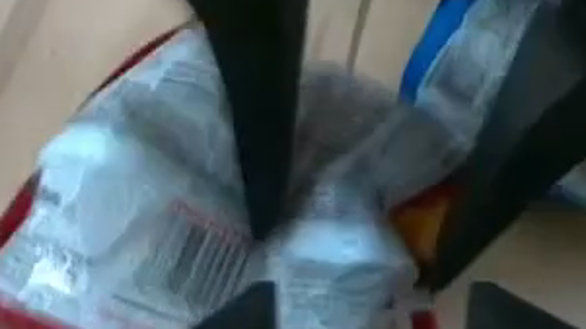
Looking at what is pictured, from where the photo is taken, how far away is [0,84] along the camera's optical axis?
0.237 m

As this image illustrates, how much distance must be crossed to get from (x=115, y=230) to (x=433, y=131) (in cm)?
8.9

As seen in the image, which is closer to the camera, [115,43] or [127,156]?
[127,156]

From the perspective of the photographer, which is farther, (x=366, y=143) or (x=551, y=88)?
(x=366, y=143)

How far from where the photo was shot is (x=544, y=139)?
0.431 ft

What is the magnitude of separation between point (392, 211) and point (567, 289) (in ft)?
0.227

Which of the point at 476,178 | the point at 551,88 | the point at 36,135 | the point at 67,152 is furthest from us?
the point at 36,135

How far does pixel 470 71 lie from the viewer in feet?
0.606

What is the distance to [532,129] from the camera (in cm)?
13.0

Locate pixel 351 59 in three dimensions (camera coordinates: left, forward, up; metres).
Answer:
(-0.021, 0.232, 0.038)

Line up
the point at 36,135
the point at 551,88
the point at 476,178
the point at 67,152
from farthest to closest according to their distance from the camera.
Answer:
the point at 36,135 > the point at 67,152 > the point at 476,178 > the point at 551,88

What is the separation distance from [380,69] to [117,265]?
119 millimetres

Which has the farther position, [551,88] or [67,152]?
[67,152]

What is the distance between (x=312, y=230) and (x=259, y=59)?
4.5 centimetres

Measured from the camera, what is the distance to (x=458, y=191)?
6.23 inches

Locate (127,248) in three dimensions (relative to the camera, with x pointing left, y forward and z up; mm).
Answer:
(42, 162, -21)

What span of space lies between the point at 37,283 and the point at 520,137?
12.6 cm

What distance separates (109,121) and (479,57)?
0.106 meters

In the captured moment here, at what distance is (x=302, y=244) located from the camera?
157 millimetres

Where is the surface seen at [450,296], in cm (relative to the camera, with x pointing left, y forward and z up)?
(-4.9, 19.4, -4.1)

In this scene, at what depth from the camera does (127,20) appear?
24.6cm

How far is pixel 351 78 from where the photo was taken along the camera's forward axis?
0.175 metres

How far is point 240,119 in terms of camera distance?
0.147m
